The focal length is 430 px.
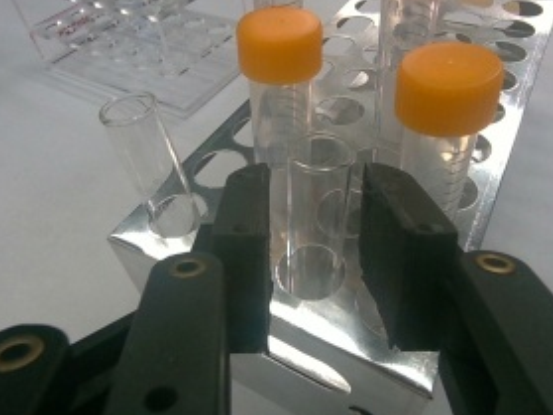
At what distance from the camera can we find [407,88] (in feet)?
0.286

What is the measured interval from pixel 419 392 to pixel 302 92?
7.6 centimetres

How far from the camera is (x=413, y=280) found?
0.251 ft

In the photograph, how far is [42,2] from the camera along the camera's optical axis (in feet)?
1.468

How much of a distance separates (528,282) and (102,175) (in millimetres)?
246

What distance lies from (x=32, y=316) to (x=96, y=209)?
67 millimetres

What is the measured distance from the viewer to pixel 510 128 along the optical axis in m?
0.154

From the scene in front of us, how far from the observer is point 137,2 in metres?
0.261

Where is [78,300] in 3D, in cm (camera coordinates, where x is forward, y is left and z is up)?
(20.5, 9.4, -4.4)

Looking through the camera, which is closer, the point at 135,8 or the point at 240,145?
the point at 240,145

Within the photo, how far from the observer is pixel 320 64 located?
10.6 cm

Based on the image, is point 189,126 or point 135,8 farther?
point 189,126

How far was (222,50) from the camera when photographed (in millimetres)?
328

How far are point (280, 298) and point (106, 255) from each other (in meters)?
0.143

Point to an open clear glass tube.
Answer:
(318, 213)

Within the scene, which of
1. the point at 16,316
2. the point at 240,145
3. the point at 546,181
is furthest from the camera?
the point at 546,181

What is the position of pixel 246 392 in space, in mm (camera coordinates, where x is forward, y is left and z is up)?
(171, 12, -73)

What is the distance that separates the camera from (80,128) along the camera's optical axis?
0.298 metres
